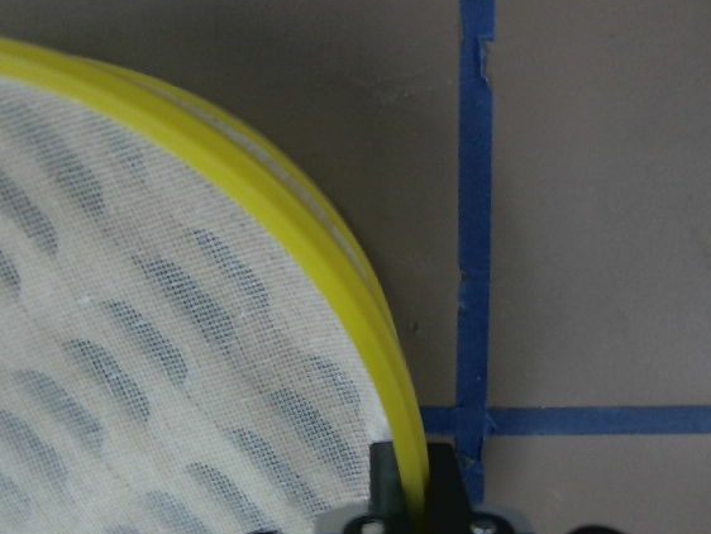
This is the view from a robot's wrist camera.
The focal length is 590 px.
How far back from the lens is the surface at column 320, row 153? 17.5 centimeters
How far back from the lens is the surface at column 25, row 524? 18.7 centimeters
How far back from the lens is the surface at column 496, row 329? 18.4 centimeters
